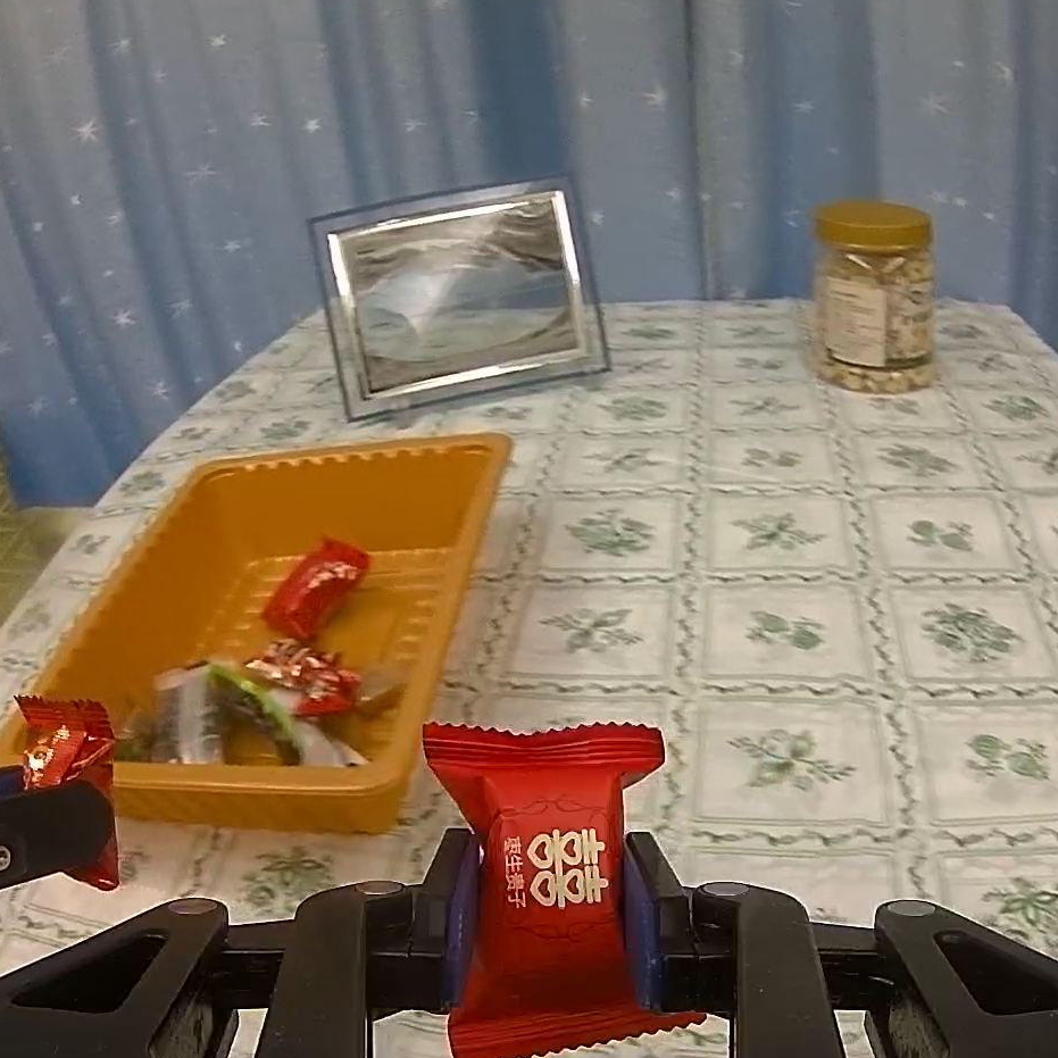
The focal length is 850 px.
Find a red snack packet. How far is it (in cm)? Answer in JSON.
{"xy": [540, 804], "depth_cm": 13.7}
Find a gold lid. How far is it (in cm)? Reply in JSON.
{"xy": [849, 224], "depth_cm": 54.3}
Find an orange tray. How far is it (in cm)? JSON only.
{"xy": [186, 593], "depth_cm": 47.1}
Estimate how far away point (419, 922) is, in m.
0.096
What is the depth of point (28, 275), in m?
0.957
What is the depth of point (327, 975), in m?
0.075
